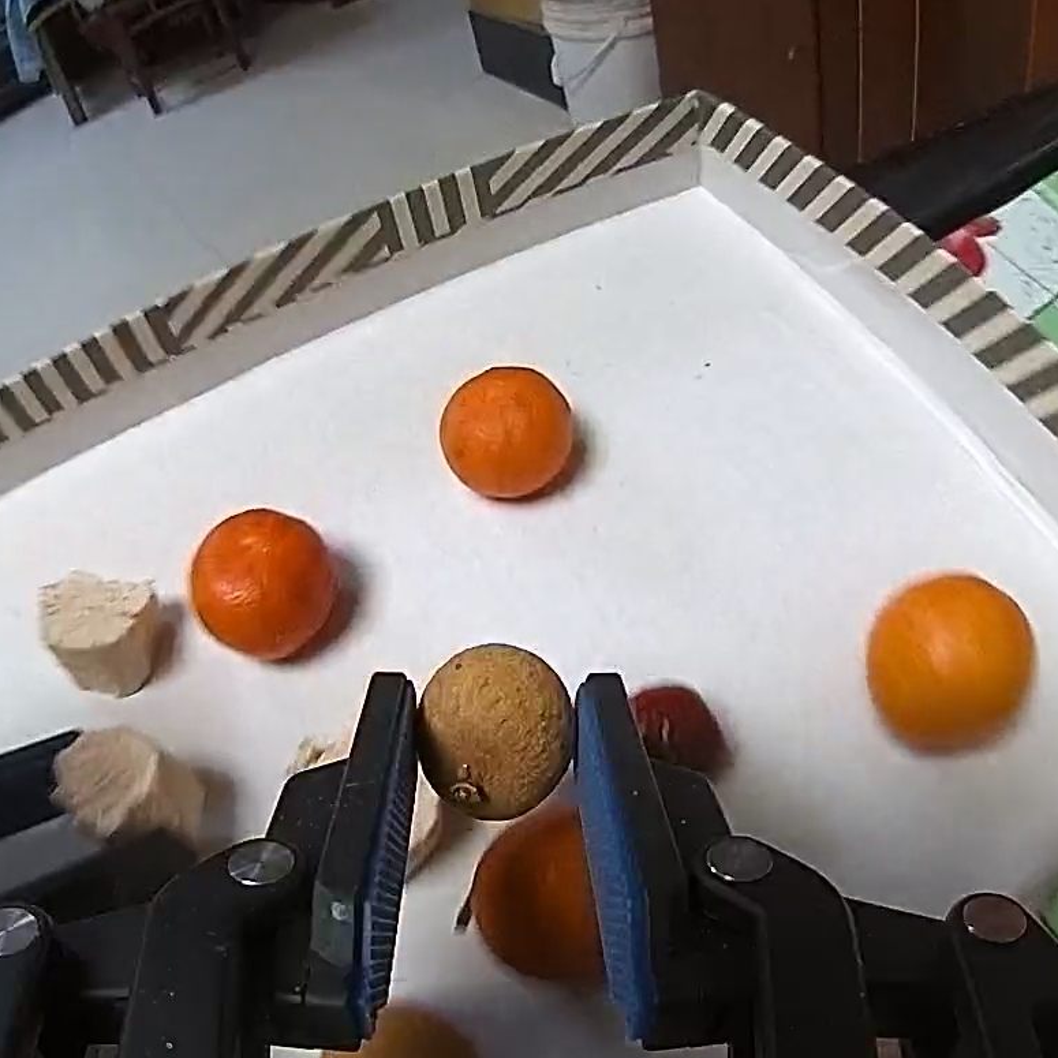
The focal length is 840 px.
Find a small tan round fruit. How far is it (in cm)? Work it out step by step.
Location: (490, 710)
Edges: (494, 645), (494, 819)
Apparent span = 819 - 645 = 174 px
Actual span ≈ 2.5 cm
Distance = focal length × actual span / apparent span = 840 × 2.5 / 174 = 12.1 cm
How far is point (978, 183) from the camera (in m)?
0.257
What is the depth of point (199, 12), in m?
2.726
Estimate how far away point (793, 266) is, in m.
0.232
